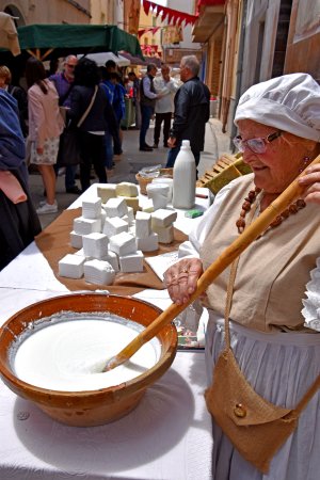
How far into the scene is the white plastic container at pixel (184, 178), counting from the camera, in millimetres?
2632
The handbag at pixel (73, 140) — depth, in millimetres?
4265
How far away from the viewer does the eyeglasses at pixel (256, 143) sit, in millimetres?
1523
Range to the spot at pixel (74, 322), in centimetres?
163.3
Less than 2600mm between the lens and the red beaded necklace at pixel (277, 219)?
yes
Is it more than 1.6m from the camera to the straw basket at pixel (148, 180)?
yes
